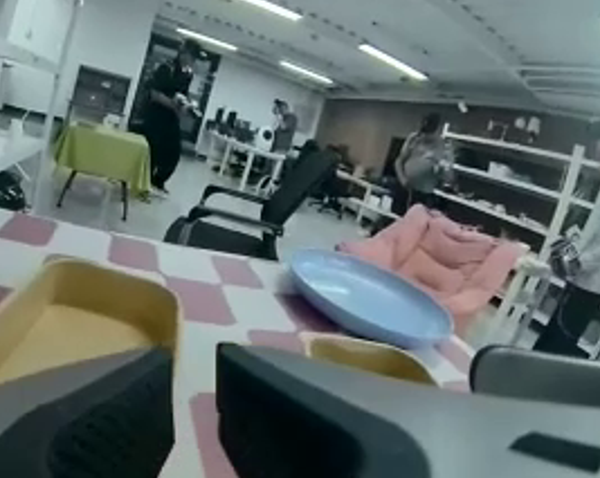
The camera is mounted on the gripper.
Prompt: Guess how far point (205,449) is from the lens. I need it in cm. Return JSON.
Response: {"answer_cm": 19.7}

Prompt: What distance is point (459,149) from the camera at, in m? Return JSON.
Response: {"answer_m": 4.943}

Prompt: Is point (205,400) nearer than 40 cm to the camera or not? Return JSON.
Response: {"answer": true}

